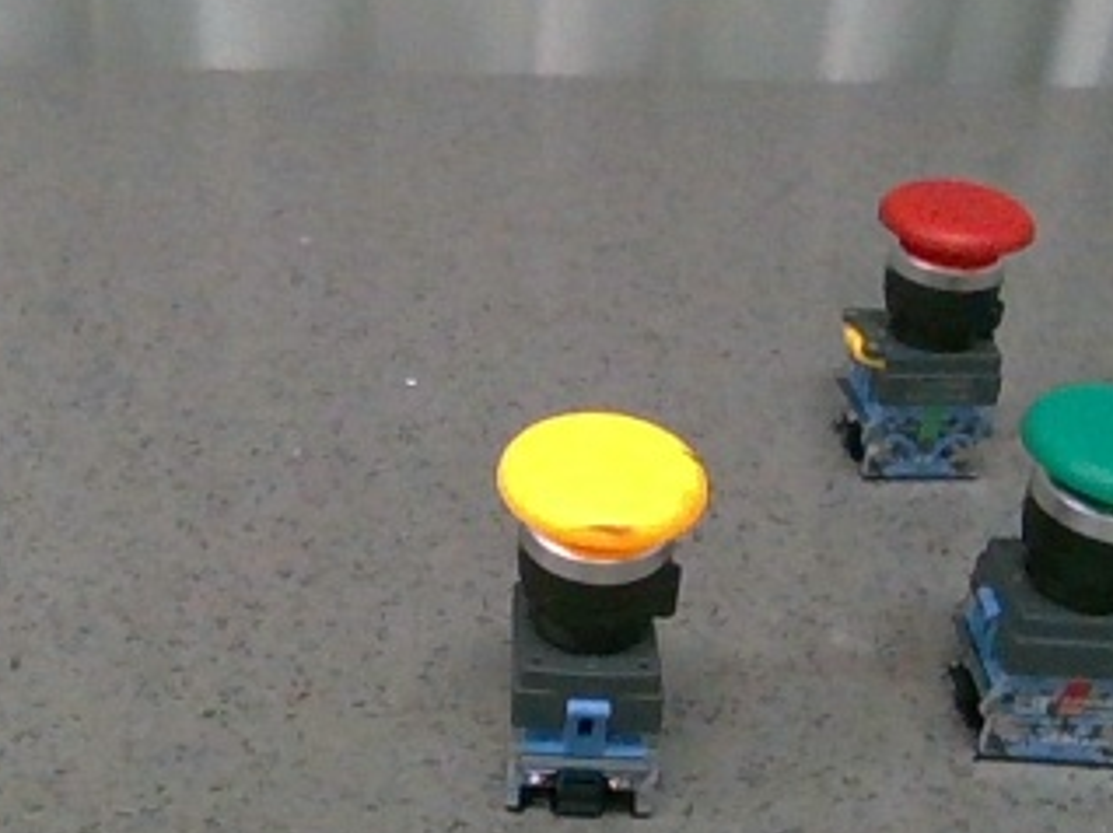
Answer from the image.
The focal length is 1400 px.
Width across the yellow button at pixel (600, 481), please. 3.9 centimetres
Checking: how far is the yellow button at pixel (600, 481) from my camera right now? 25.8 centimetres
